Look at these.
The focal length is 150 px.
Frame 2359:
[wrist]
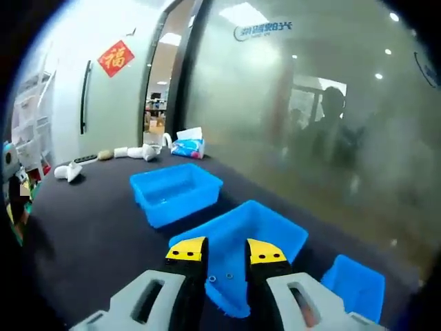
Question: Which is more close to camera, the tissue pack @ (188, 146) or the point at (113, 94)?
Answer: The tissue pack @ (188, 146)

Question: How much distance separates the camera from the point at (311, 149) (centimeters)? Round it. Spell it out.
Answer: Thirty-two centimetres

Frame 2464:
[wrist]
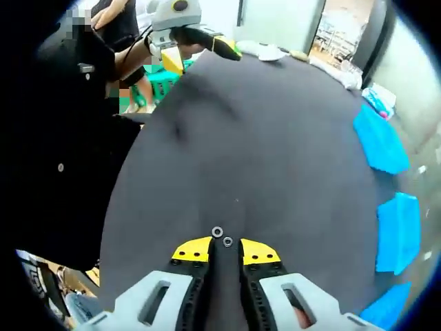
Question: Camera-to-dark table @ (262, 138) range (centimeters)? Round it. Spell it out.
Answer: Seventeen centimetres

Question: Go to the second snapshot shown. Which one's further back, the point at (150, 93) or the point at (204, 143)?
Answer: The point at (150, 93)

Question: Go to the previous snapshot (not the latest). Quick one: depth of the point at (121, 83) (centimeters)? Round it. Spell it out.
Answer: One hundred one centimetres

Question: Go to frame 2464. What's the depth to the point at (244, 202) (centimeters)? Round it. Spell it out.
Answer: Fourteen centimetres

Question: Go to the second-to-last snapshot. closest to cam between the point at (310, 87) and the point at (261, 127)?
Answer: The point at (310, 87)

